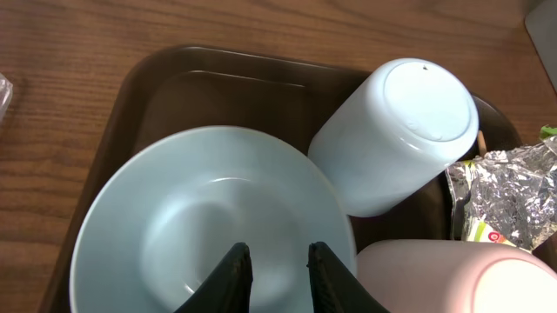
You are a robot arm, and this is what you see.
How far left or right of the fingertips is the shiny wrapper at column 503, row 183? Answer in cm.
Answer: 15.1 to the right
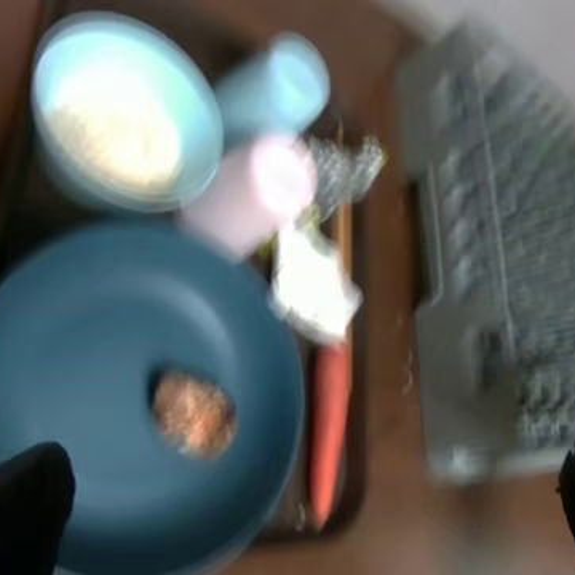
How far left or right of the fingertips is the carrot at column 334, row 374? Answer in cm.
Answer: 1.0 to the right
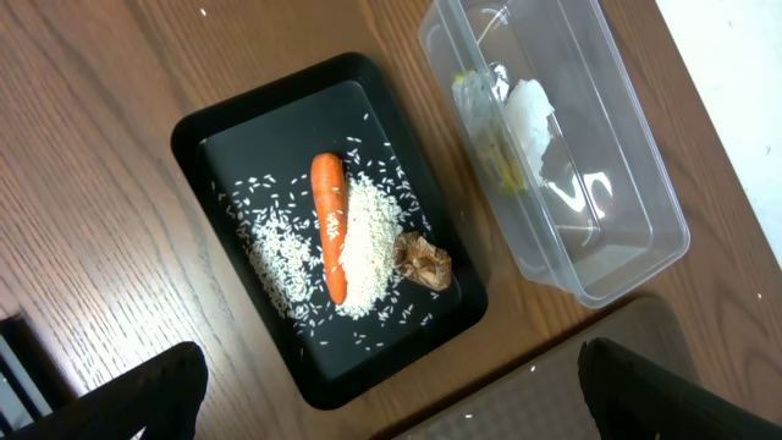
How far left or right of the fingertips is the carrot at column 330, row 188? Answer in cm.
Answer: 5.6 to the left
